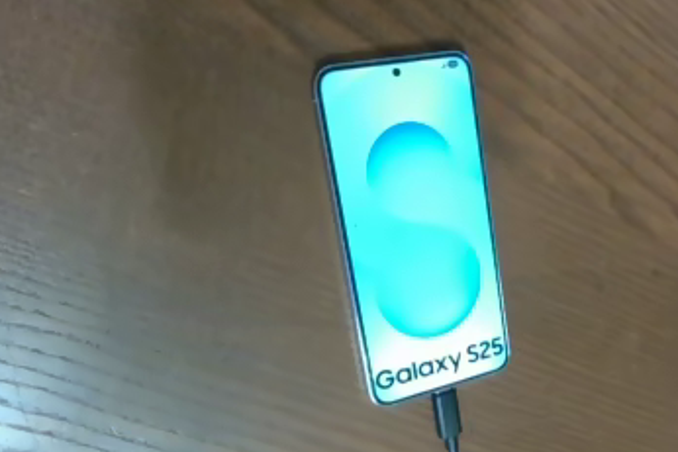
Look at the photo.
depth of the phone ... 26 centimeters
longest extent of the phone ... 14 centimeters
